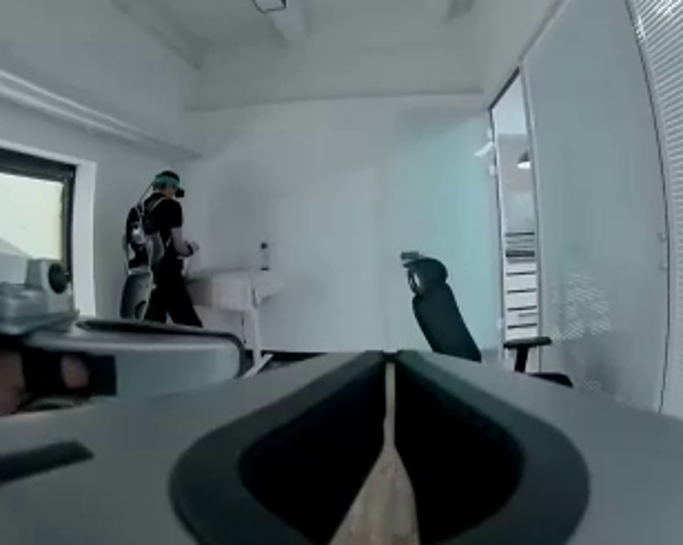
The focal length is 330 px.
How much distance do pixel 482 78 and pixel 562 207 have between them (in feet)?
6.318

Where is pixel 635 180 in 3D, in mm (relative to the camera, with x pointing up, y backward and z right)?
(291, -916, 1077)

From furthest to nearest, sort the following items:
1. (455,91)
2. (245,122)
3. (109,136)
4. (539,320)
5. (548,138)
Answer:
1. (245,122)
2. (455,91)
3. (109,136)
4. (539,320)
5. (548,138)

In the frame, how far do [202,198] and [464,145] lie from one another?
2.723 m

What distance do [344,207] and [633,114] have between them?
2.539 m

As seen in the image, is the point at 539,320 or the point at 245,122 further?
the point at 245,122

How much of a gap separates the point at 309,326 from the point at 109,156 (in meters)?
2.384

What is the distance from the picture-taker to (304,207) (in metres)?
3.227

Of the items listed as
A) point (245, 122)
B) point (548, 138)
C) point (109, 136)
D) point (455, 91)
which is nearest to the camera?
point (548, 138)

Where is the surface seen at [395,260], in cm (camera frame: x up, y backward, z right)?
(10.7, -314.2, 50.5)

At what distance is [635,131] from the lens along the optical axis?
0.855 metres

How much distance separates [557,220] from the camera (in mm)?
1622

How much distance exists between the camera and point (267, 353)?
3470mm

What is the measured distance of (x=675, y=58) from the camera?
56.8 cm

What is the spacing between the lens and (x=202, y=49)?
3234 millimetres

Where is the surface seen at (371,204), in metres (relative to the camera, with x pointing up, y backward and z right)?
(0.633, -3.114, 0.275)

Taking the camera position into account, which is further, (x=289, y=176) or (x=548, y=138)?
(x=289, y=176)

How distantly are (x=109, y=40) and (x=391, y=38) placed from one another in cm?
271.2

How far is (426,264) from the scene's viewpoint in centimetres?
170.9

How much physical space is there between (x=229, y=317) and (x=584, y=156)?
3046 millimetres

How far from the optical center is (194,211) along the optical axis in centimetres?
344.3

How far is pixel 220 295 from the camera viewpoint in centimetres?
282.7

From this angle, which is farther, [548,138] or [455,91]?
[455,91]
